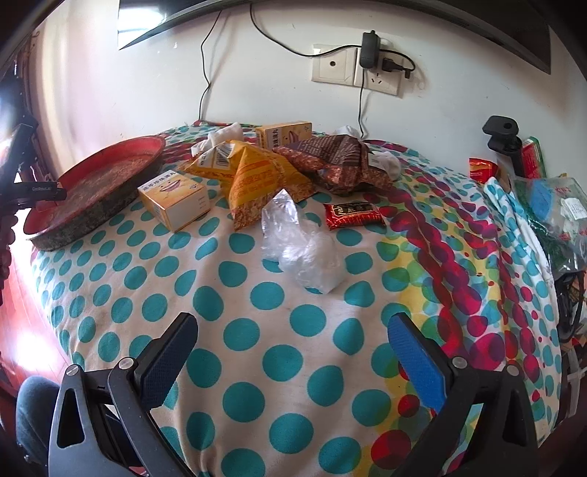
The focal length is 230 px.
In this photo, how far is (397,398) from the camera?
0.10 m

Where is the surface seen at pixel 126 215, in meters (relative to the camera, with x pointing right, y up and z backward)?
(-0.205, 0.041, -0.223)

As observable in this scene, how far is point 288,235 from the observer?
15.8 cm

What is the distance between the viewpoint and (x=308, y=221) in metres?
0.17

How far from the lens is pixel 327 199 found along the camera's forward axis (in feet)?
0.81

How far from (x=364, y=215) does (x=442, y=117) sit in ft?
1.09

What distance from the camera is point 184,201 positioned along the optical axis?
0.20 meters

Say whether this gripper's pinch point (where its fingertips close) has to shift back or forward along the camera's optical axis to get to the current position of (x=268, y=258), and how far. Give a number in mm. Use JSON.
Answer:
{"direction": "forward", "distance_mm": 49}

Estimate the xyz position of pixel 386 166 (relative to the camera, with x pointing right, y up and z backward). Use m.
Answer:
(0.126, 0.111, -0.270)

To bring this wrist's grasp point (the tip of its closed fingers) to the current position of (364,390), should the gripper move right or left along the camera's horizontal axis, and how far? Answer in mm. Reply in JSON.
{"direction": "right", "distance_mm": 41}

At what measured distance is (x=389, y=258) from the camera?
0.18m

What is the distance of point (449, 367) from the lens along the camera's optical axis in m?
0.06

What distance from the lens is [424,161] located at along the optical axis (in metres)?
0.36

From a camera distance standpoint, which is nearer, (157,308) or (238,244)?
(157,308)

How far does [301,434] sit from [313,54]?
1.713 feet

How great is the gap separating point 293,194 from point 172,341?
18.6 cm

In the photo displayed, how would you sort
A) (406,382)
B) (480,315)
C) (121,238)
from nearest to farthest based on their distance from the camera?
(406,382), (480,315), (121,238)

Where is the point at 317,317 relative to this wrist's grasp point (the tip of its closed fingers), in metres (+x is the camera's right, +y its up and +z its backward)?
(0.015, -0.009, -0.017)

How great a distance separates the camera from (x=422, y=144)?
1.203ft

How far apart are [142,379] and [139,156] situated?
0.47 meters

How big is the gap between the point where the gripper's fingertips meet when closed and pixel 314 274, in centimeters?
3.0

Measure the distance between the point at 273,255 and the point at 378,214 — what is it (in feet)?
0.38

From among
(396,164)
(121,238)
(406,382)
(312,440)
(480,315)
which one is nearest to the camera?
(312,440)

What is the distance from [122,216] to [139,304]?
0.484ft

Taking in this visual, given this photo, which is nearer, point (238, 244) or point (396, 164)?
point (238, 244)

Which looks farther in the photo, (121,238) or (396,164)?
(396,164)

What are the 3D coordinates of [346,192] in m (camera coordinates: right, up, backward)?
(0.062, 0.066, -0.251)
